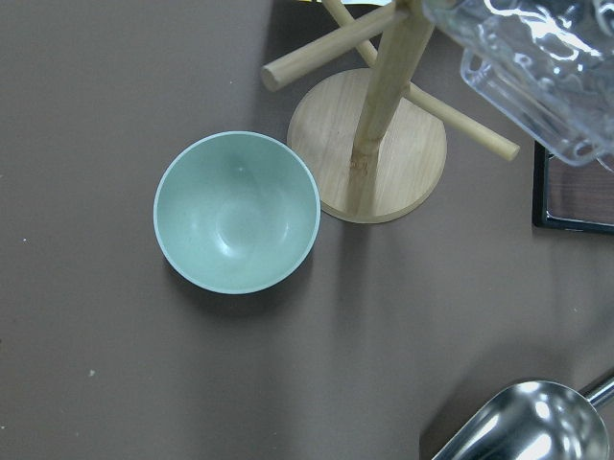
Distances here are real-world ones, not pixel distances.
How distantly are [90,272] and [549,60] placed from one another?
39.3cm

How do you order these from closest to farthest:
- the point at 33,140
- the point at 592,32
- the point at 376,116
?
the point at 592,32
the point at 376,116
the point at 33,140

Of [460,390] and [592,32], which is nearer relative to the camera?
[592,32]

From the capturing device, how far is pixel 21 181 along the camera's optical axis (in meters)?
0.420

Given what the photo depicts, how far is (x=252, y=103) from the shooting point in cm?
43.4

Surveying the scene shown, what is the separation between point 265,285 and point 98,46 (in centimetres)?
30.3

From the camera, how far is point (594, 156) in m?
0.172

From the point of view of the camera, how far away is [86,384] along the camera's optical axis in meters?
0.390

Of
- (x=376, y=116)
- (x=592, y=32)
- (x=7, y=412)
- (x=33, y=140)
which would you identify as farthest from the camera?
(x=33, y=140)

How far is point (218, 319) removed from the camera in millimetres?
400

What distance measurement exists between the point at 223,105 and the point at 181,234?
139 mm

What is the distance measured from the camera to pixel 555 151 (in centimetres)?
18.9

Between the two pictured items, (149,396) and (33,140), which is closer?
(149,396)

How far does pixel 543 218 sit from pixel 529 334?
10.6 cm

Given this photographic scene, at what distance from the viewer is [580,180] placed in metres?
0.414

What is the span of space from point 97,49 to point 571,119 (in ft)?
1.452

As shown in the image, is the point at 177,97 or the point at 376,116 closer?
the point at 376,116

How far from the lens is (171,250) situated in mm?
358

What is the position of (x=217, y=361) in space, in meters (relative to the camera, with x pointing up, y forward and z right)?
(-0.118, 0.394, -0.081)

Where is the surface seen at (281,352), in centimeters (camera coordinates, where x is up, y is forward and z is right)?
(-11.0, 39.5, -2.4)

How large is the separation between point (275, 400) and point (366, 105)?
0.848 ft

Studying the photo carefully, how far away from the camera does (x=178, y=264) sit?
0.353m

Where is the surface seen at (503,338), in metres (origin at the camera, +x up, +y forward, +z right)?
(-0.099, 0.397, 0.174)
